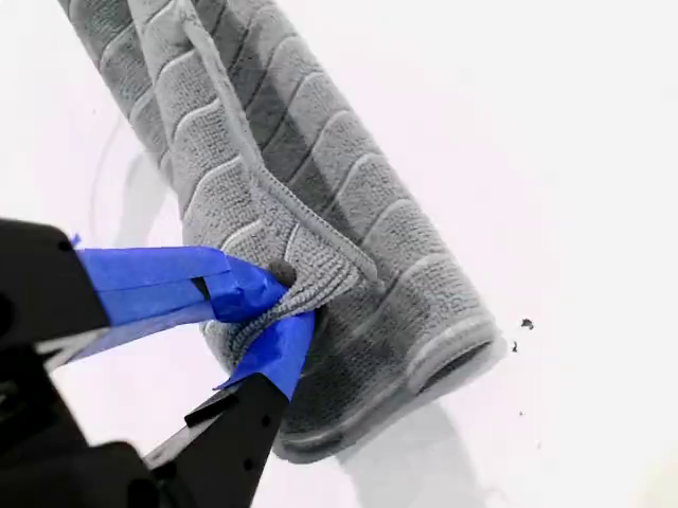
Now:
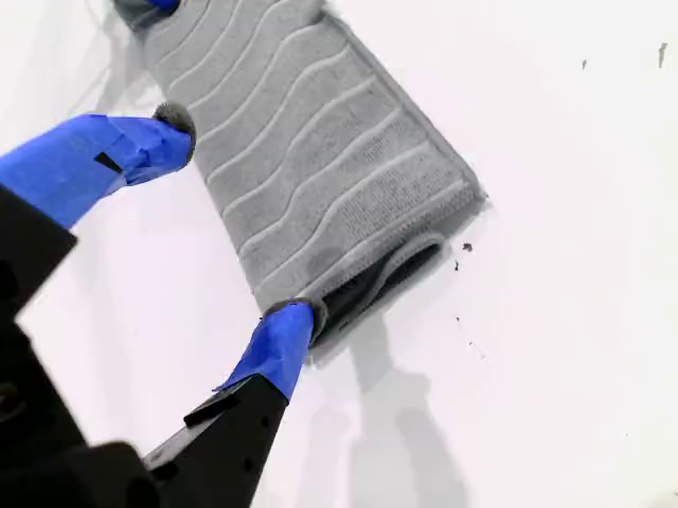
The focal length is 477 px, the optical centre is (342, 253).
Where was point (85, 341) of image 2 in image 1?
[85, 385]
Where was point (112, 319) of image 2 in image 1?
[111, 362]
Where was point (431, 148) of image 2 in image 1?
moved
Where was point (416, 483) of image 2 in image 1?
out of view
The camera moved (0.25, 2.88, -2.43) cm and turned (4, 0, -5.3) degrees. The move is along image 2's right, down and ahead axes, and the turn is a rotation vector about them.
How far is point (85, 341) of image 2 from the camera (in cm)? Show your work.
Match in image 1: (85, 385)
Lens distortion: small
Corrected for the turn = (85, 385) rotated by (-4, 0, 5.3) degrees = (67, 396)
Shift in y = 396 - 341 = 55 px
Pixels from centre = 396 - 253 = 143 px
Depth = (focal length × move down - pixels from centre × move ahead) / shift = (477 × 2.88 - 143 × (-2.43)) / 55 = (1373.76 - (-347.49)) / 55 = 1721.25 / 55 = 31.3 cm
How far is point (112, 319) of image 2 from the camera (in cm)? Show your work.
Match in image 1: (111, 362)
Lens distortion: small
Corrected for the turn = (111, 362) rotated by (-4, 0, 5.3) degrees = (96, 375)
Shift in y = 375 - 319 = 56 px
Pixels from centre = 375 - 253 = 122 px
Depth = (focal length × move down - pixels from centre × move ahead) / shift = (477 × 2.88 - 122 × (-2.43)) / 56 = (1373.76 - (-296.46)) / 56 = 1670.22 / 56 = 29.8 cm
